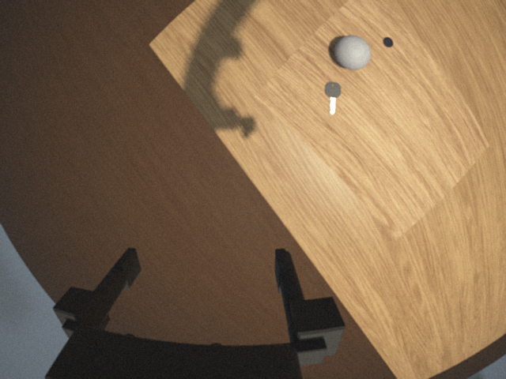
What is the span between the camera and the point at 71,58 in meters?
1.170

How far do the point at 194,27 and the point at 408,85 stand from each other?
39.3 cm

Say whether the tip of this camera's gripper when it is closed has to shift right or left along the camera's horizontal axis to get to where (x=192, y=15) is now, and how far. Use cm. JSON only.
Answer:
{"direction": "left", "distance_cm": 7.9}

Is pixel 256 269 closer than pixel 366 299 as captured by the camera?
No

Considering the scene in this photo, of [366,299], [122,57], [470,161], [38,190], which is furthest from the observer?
[38,190]

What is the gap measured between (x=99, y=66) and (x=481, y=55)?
1.773m

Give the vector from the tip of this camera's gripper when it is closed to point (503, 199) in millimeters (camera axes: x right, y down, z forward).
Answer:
(618, -23, 187)

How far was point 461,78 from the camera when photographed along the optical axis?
0.285 metres

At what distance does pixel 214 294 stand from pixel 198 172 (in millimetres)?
922

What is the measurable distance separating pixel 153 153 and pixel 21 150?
1818 millimetres

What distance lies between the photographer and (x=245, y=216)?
4.355ft

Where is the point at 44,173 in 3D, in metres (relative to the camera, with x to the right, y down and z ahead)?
(-1.922, -0.142, 1.596)

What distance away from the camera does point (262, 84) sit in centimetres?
37.2

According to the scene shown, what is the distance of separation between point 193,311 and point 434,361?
5.623 feet

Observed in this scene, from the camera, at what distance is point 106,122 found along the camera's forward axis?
50.68 inches

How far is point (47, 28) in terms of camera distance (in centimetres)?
110.1

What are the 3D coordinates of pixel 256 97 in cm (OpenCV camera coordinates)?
(0.5, -15.7, 38.0)

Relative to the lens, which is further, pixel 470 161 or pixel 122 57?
pixel 122 57

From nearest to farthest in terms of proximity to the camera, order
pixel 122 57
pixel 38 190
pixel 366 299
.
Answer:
pixel 366 299 → pixel 122 57 → pixel 38 190

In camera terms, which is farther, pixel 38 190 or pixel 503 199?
pixel 38 190

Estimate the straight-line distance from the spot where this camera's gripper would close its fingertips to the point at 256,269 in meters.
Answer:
1.384

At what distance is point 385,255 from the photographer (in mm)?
436

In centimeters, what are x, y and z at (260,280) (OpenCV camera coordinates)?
(4.9, 59.7, 147.6)

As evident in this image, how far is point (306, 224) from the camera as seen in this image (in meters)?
0.445

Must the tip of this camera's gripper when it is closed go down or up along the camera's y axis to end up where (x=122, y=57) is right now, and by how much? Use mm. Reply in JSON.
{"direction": "up", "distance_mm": 834}

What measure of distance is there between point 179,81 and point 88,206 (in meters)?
1.704

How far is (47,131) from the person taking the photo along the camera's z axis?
4.684 feet
